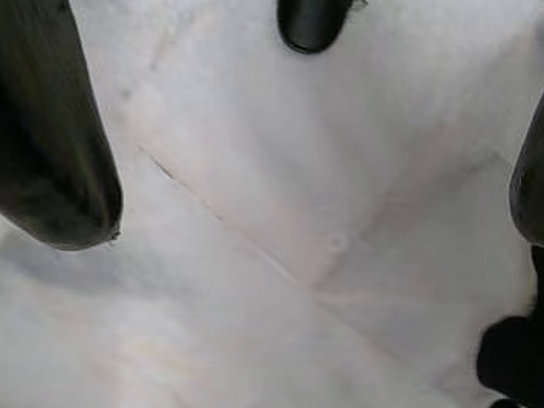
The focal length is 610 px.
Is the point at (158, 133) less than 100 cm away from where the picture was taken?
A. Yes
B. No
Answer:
A
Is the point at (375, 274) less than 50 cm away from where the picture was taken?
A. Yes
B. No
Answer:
B
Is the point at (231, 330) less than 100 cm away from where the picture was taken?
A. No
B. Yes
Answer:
B
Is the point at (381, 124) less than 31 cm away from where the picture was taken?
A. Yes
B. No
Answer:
B
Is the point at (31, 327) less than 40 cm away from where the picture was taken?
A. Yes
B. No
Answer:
B
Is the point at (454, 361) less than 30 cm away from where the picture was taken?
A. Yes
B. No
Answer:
B
